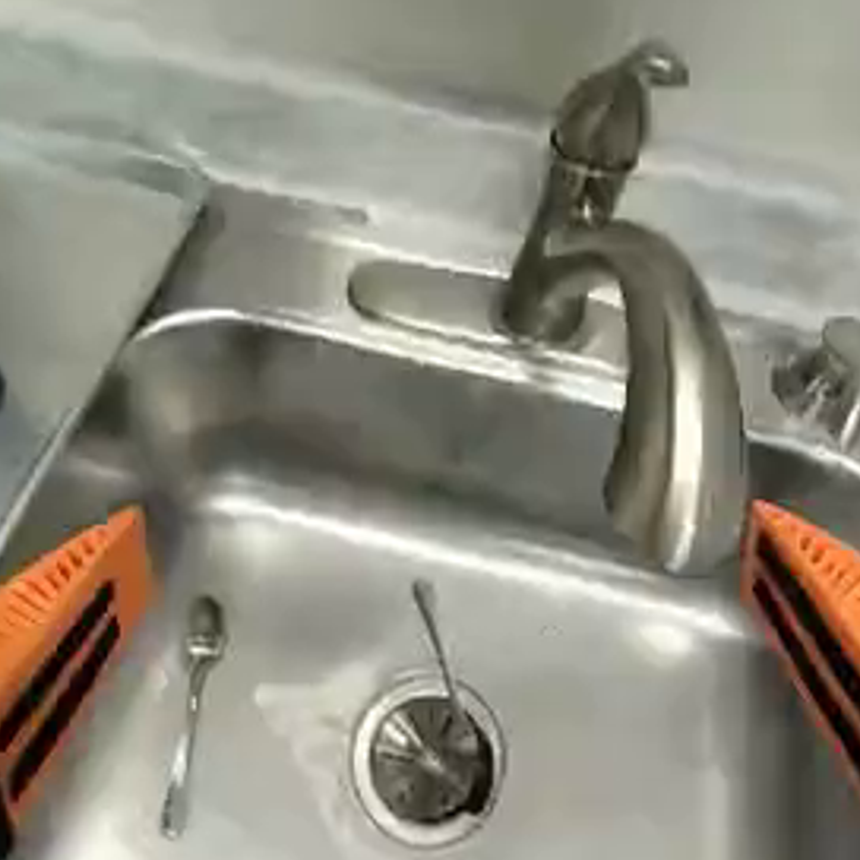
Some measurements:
- Tell me the coordinates of the drain in the camera's frame of reference, where the axes are x right, y up, z backward, in centimeters.
= (-0.8, -30.8, -57.1)
- What is the 3D position of the faucet relative to the camera, given as x, y, z in centimeters with axes x right, y up, z backward?
= (8.2, -4.6, -26.4)
